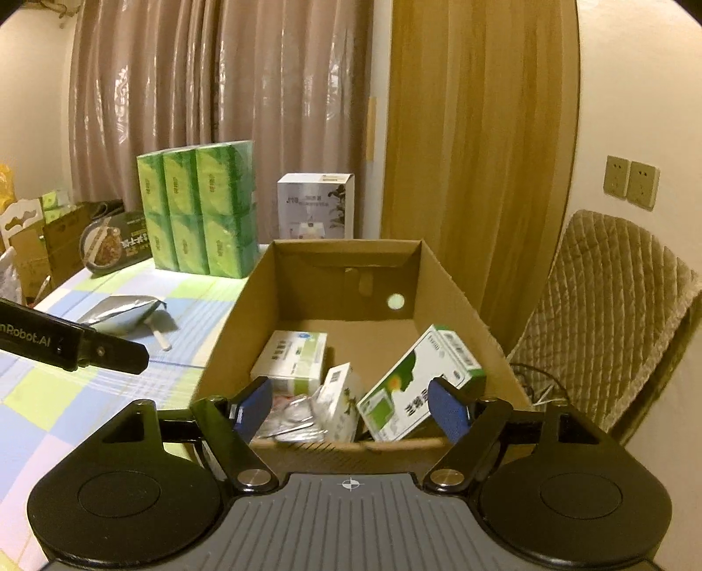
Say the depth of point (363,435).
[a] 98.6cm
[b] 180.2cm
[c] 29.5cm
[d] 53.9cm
[c] 29.5cm

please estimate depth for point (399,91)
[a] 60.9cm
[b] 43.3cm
[a] 60.9cm

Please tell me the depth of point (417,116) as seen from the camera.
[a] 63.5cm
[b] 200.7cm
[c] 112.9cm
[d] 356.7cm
[a] 63.5cm

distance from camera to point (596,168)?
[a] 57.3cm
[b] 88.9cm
[a] 57.3cm

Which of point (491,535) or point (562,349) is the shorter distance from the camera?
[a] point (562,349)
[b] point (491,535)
[b] point (491,535)

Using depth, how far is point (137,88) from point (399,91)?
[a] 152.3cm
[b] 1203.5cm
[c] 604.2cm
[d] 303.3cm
[a] 152.3cm

